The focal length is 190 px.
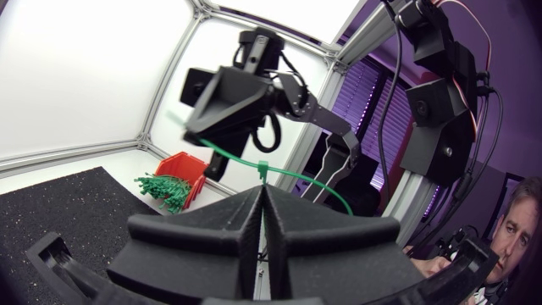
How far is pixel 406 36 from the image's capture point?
148mm

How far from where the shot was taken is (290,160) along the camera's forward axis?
2.611ft

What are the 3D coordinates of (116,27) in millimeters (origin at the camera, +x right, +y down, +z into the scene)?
(-486, -367, 417)

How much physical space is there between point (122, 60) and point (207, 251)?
774mm

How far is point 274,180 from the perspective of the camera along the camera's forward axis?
842 millimetres

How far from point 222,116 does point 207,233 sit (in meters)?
0.09

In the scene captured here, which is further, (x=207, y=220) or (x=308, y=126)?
(x=308, y=126)

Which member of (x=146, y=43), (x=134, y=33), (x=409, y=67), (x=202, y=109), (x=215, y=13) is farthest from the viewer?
(x=409, y=67)

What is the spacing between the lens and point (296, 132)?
2.698ft

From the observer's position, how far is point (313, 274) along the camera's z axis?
35mm

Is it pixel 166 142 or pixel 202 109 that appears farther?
pixel 166 142

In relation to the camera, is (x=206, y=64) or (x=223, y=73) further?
(x=206, y=64)

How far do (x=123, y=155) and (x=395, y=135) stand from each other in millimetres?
3039

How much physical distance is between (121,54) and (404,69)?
2964 mm

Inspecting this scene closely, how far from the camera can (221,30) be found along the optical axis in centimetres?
81.1

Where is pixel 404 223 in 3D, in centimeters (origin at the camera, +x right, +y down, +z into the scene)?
(12.4, 7.4, 12.3)

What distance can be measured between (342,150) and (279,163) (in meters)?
0.42

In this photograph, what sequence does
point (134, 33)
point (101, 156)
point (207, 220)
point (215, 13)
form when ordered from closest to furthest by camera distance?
point (207, 220) → point (134, 33) → point (101, 156) → point (215, 13)

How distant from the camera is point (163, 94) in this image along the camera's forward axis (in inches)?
33.15

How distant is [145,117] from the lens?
834 mm

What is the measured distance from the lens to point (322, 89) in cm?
77.0

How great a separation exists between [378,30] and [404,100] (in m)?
2.60

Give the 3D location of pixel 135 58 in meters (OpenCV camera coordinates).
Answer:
(-0.505, -0.316, 0.595)
